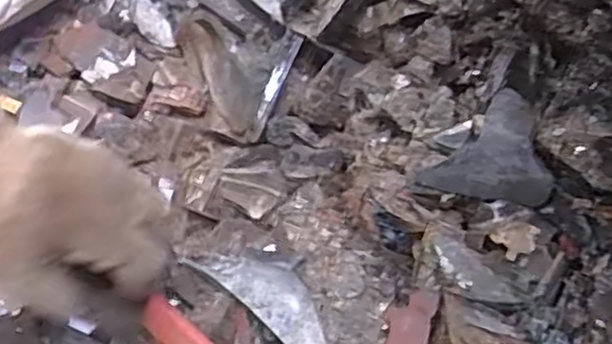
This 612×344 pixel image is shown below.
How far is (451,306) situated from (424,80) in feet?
0.590

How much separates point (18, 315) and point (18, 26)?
1.075 ft

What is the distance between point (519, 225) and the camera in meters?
0.473

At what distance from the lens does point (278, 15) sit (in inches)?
24.40

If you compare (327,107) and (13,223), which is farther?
(327,107)

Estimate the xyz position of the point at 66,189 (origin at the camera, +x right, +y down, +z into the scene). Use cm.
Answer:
(-12.3, 0.9, 37.5)

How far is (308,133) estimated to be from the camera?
63.2cm

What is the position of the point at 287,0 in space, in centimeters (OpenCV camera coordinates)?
(-1.5, -14.1, 60.5)

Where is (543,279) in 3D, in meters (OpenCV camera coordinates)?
(0.150, 0.068, 0.459)

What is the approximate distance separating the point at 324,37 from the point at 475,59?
5.32 inches

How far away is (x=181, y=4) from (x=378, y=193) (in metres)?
0.297

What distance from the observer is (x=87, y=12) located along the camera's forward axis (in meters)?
0.705

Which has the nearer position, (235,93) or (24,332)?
(24,332)

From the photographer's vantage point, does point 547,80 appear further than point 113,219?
Yes

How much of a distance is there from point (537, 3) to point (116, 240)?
10.59 inches

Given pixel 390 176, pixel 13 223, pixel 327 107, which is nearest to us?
pixel 13 223

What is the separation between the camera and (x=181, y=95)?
66.0 centimetres

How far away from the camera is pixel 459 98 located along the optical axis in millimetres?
539

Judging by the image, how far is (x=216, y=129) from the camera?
0.644 metres

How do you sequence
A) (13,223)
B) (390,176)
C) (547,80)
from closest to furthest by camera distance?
(13,223)
(547,80)
(390,176)

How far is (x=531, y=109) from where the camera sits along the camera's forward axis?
482mm

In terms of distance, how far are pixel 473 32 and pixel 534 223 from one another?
0.151m

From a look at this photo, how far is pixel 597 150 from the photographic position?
1.408 ft
